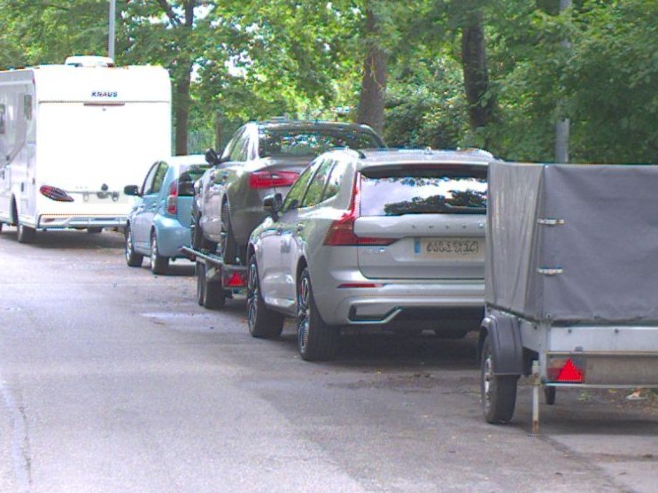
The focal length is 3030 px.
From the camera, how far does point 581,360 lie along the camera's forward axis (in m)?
17.3

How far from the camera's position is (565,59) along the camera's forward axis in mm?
27824

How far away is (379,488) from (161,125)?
32.9 m

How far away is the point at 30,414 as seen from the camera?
1857 cm

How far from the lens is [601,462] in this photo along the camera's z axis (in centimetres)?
1644

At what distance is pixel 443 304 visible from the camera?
2259 centimetres

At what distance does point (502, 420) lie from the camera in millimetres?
18609

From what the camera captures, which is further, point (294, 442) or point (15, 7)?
point (15, 7)

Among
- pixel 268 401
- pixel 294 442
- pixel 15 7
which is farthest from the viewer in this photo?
pixel 15 7

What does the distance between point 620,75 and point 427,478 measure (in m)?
9.42

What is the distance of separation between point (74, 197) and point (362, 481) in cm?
3243

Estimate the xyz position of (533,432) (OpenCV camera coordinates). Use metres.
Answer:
(1.20, 1.08, 17.82)

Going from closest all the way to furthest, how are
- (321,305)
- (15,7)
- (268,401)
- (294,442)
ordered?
(294,442)
(268,401)
(321,305)
(15,7)

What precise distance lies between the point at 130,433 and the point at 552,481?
10.3 feet

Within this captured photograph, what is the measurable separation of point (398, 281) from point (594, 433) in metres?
5.06

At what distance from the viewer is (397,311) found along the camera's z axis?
22649 millimetres

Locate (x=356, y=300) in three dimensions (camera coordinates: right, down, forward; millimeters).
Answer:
(208, 404, 22804)

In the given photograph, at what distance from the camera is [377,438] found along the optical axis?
56.7 feet

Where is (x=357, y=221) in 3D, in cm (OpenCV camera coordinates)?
(21, -18, 2268)

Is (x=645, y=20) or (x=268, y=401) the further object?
(x=645, y=20)

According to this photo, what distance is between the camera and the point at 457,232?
2262cm

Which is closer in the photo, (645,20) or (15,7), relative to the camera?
(645,20)

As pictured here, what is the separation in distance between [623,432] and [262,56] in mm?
44820
